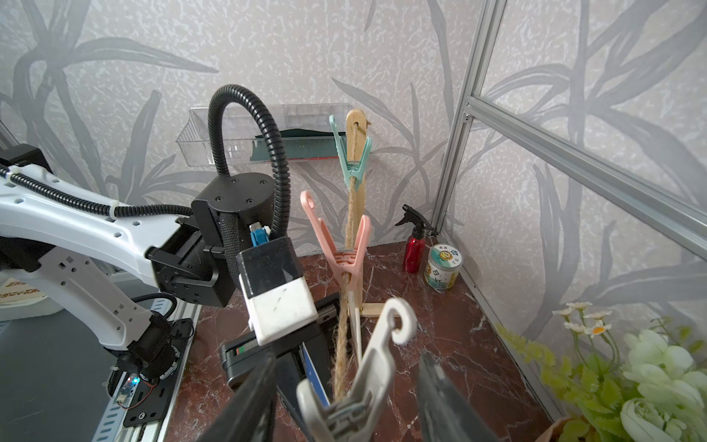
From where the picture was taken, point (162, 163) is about 23.7 inches away.
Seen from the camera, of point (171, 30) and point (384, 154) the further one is point (384, 154).
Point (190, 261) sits 9.5 inches from the camera.
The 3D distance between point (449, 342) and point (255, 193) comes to 22.0 inches.
